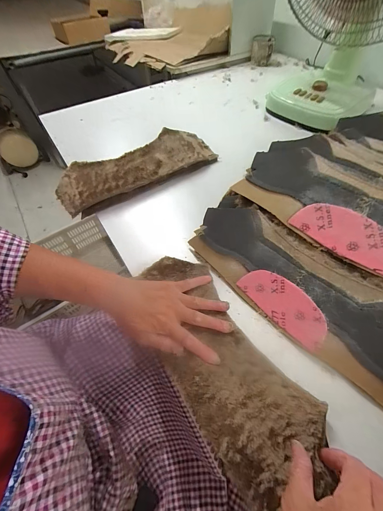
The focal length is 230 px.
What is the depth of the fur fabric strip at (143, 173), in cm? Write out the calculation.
Endpoints: (57, 199), (200, 138)
Real span ≈ 35.2 cm
Apparent span = sqrt((200 - 57)^2 + (199 - 138)^2) = 155 px
Depth = focal length * real span / apparent span = 230 * 35.2 / 155 = 52.2 cm
